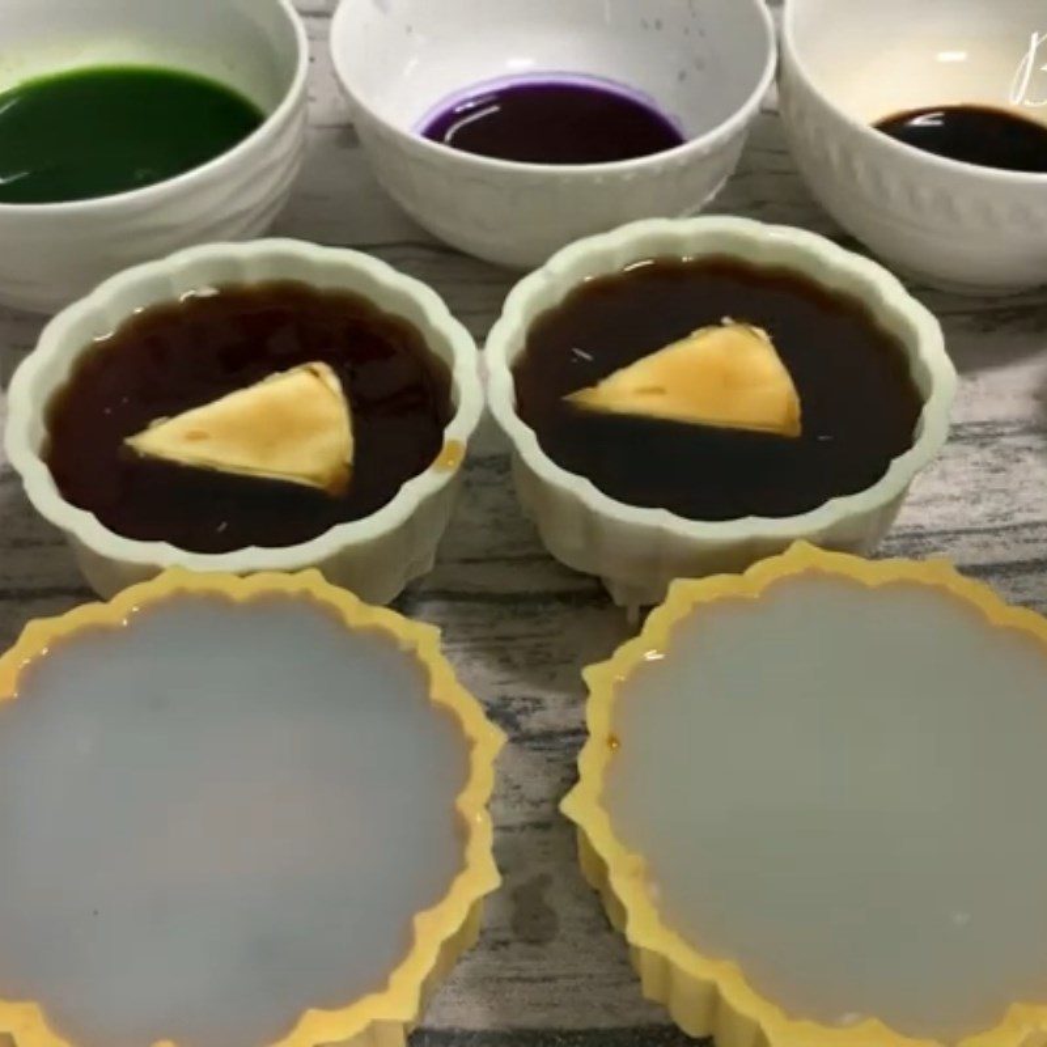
Let me know whether the dark brown jelly liquid at (703, 456) is farther from the camera than 91 centimeters. True or false?
=> False.
Tell me: the bowl of dark brown liquid at (713, 398) or the purple jelly liquid at (554, 122), which is nearer the camera?
=> bowl of dark brown liquid
What is the distance between the bowl of dark brown liquid at (713, 398) and the spot at (719, 253), measured point to point (centimeters)?
=> 4.2
Is the spot at (88, 9) more distant from the camera than 100 centimeters? True or false?
=> False.
Please report the distance between the lens and the spot at (255, 287). I need it in centimeters.
=> 51.1
Please report the distance between the lens and the spot at (539, 783). I need it in centimeters.
=> 47.7
Determine whether the spot at (719, 253) is located at a distance greater than 100 centimeters from the camera. True or false?
=> False.
what's the real distance the dark brown jelly liquid at (703, 456) to the purple jelly liquid at (554, 122)
I need it in centimeters.
=> 12.6
